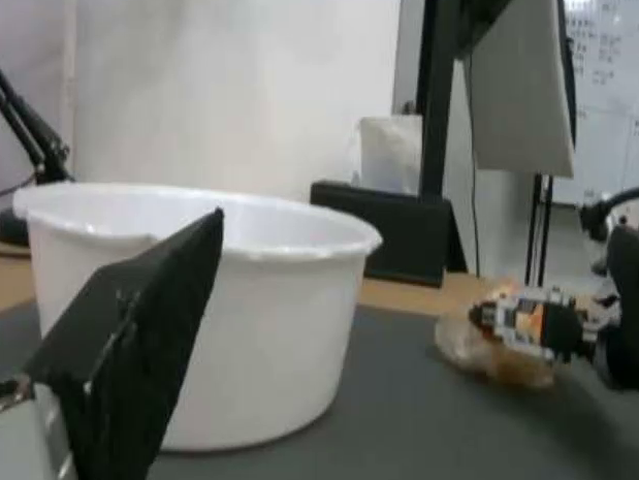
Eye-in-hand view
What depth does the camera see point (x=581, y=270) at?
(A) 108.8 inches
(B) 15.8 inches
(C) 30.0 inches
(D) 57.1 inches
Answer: A
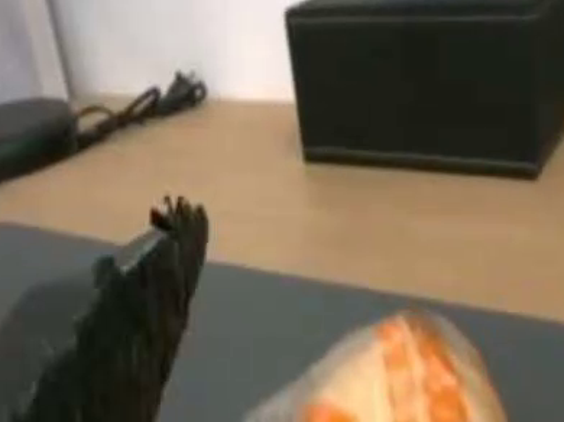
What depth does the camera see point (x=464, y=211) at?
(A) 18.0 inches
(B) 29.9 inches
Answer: A
